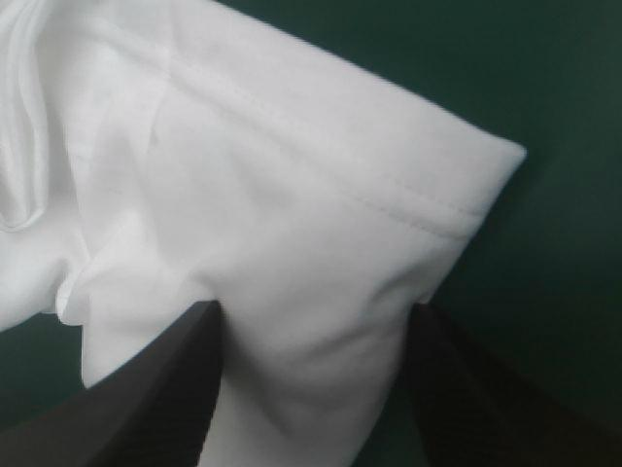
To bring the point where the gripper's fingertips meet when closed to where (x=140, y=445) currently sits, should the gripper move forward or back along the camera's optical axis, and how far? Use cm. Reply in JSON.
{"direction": "back", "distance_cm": 5.3}

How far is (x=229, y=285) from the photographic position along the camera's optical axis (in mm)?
120

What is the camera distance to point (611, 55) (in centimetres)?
9.1

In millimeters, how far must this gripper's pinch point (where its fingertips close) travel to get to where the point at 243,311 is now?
19

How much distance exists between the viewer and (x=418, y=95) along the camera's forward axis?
114 millimetres

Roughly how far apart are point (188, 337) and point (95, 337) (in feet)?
0.21

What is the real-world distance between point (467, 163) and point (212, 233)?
0.217 feet

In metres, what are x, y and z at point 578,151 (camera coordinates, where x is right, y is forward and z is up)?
(0.054, 0.096, 0.012)

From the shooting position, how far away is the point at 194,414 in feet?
0.33

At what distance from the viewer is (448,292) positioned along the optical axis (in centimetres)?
11.7

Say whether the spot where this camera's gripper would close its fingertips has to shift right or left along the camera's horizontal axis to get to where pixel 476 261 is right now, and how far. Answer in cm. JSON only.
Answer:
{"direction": "right", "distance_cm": 3.8}

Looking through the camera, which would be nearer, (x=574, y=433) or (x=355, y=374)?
(x=574, y=433)

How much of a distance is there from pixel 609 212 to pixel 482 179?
0.02 meters

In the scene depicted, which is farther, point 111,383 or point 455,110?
point 455,110

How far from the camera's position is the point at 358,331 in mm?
112

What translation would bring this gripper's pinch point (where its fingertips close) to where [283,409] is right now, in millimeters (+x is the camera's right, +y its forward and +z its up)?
(-8, 2, -19)

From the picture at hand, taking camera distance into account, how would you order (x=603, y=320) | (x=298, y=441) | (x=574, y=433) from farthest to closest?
(x=298, y=441), (x=603, y=320), (x=574, y=433)

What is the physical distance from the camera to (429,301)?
0.392 ft

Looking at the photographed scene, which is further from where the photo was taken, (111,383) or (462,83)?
(462,83)

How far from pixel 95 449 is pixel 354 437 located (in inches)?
3.30

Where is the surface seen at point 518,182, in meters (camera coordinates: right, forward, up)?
(0.045, 0.104, 0.006)

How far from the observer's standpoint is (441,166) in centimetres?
10.4

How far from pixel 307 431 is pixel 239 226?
5.7 centimetres

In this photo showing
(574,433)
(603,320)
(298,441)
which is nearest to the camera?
(574,433)

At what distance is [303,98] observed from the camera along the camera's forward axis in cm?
11.5

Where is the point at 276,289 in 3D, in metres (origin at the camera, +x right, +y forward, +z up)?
(-0.008, 0.114, -0.019)

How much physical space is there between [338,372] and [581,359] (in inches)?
2.07
